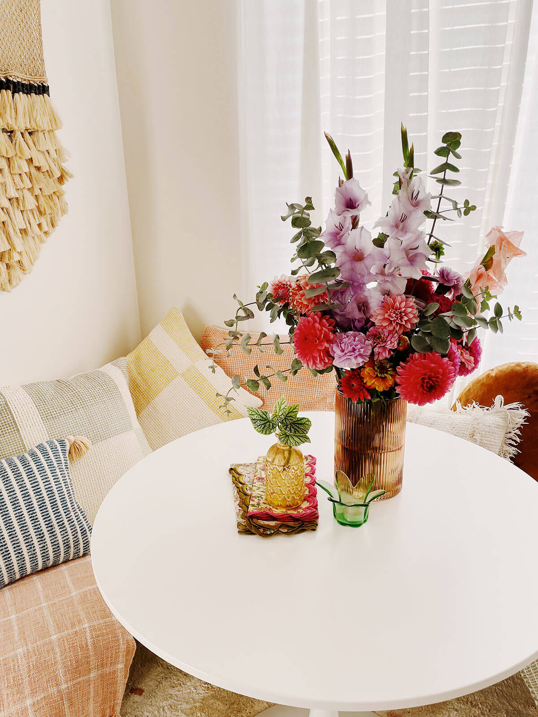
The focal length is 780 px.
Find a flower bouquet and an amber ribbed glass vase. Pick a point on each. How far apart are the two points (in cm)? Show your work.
Flower bouquet: at (382, 309), depth ~ 148.7 cm
Amber ribbed glass vase: at (370, 442), depth ~ 163.9 cm
Offset across the image ~ 27.2 cm
Depth offset = 163.9 - 148.7 = 15.2 cm
Straight-line distance = sqrt(offset across the image**2 + depth offset**2) = sqrt(27.2**2 + 15.2**2) = 31.2 cm
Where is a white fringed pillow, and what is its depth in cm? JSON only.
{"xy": [476, 423], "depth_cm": 219.9}
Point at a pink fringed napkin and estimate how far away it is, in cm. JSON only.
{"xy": [266, 512], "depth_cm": 161.5}
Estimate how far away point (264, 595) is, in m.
1.440
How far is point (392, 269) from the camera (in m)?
1.478
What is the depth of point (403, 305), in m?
1.474
